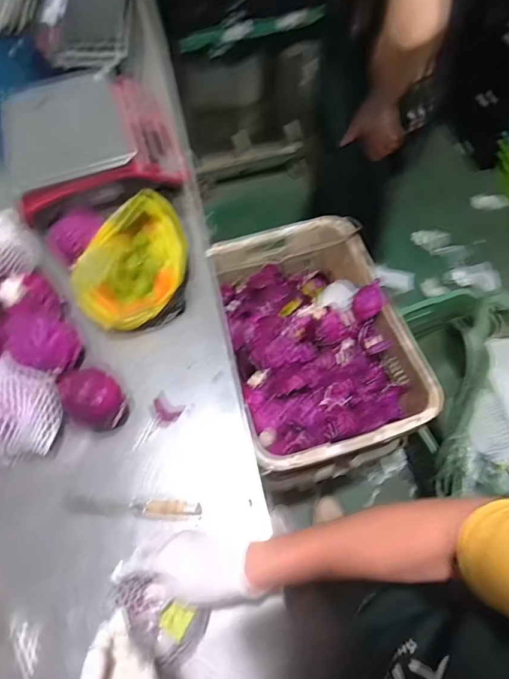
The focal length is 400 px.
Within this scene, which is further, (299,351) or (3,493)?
(299,351)

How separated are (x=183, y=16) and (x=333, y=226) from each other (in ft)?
2.98

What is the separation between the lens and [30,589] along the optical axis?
517 mm

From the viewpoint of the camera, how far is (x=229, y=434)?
0.60 m

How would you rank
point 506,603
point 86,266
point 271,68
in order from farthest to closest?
point 271,68, point 86,266, point 506,603

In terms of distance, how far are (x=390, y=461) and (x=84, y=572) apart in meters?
1.05

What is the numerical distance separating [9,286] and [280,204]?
1169mm

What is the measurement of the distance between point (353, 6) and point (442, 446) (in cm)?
98.6

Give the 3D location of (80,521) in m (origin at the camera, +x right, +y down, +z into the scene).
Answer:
(-0.251, 0.265, 0.559)

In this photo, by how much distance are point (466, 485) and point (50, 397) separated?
3.207 feet

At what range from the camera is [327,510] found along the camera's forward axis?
3.895 ft

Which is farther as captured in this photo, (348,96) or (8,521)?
(348,96)

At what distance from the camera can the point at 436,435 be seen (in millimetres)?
1053

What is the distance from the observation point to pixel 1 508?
0.57 meters

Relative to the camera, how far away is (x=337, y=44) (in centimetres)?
88.7

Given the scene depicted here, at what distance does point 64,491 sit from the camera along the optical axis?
22.81 inches

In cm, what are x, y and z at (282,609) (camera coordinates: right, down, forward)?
(3.5, 34.0, 47.6)

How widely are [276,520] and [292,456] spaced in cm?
51.2

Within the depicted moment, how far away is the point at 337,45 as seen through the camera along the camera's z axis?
0.89 metres

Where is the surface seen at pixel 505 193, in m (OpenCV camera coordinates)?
(1.233, -0.707, 2.062)

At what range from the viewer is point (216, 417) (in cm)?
61.5

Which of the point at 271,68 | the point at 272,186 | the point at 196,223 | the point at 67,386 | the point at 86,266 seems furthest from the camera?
the point at 271,68

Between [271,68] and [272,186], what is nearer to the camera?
[272,186]
